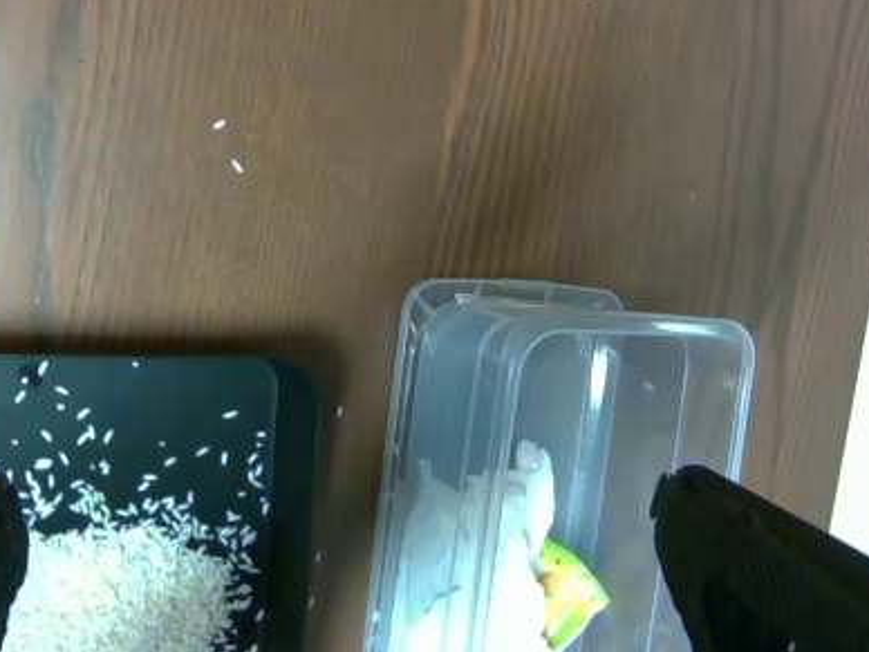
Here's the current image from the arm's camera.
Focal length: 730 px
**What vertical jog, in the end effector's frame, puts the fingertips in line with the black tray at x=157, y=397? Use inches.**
down 5.6 in

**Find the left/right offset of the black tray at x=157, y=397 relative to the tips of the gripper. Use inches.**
left 3.3 in

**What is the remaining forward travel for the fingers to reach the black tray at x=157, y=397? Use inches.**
8.3 in

